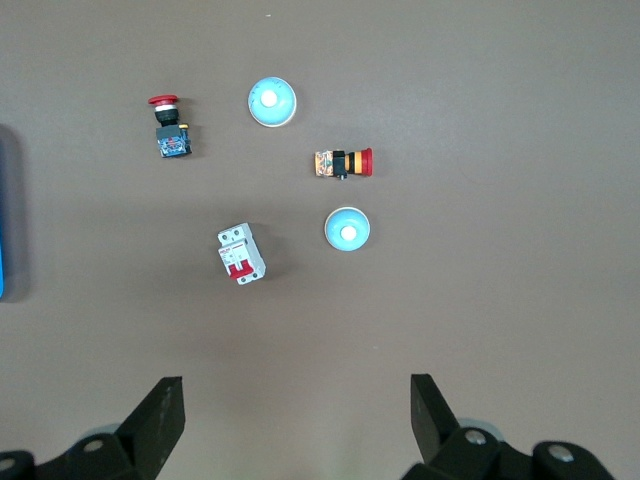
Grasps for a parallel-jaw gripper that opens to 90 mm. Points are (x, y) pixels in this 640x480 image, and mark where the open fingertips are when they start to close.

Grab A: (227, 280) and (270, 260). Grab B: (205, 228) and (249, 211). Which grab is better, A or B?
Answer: A

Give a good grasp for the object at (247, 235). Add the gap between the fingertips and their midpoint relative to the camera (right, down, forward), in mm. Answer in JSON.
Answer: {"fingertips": [[231, 284], [251, 224]], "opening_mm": 90, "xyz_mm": [-110, 18, 529]}

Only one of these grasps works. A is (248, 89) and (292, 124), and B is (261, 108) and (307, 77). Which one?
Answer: A

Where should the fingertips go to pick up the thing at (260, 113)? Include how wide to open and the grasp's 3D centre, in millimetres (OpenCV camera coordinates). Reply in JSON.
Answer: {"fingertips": [[252, 124], [295, 81]], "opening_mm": 82, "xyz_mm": [-65, -185, 516]}

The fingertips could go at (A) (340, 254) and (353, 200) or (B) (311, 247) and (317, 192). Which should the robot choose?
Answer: A

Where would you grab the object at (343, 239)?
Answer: [[319, 236], [374, 218]]

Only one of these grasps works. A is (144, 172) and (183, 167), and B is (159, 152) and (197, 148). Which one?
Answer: B

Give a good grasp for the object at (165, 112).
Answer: [[155, 155], [191, 103]]

